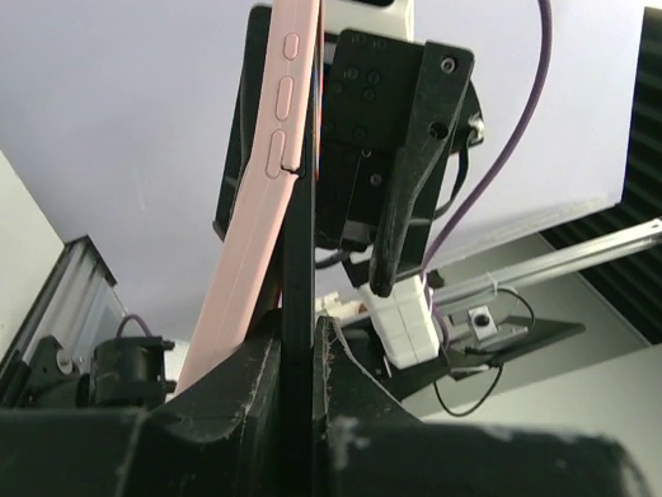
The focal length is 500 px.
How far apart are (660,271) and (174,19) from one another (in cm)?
297.4

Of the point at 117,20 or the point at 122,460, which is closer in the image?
the point at 122,460

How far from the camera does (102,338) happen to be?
68.7 cm

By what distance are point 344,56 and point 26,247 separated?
0.519 meters

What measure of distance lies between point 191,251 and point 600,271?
3.174 metres

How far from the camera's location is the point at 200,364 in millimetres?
111

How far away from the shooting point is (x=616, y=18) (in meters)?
0.769

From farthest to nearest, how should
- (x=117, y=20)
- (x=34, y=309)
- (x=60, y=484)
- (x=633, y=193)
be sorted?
1. (x=633, y=193)
2. (x=117, y=20)
3. (x=34, y=309)
4. (x=60, y=484)

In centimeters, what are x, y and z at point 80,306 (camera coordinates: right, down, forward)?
(-33.7, 7.9, 65.7)

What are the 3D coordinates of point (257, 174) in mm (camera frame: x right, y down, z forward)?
(-18, -17, 119)

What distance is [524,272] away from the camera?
0.852 m

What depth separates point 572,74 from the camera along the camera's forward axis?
0.800 meters

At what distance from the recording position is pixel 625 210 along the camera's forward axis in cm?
291.3

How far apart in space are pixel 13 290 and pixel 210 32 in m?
0.387

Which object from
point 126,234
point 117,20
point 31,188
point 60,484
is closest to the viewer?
point 60,484

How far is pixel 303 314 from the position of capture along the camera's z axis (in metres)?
0.116

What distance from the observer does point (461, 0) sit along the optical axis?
2.285 ft

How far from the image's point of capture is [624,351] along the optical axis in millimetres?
2876

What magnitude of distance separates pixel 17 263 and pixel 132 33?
30.9cm

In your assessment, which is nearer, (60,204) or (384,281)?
(384,281)

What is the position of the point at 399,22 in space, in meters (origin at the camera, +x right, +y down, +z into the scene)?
(0.033, -0.109, 0.245)

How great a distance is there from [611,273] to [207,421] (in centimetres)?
358.7
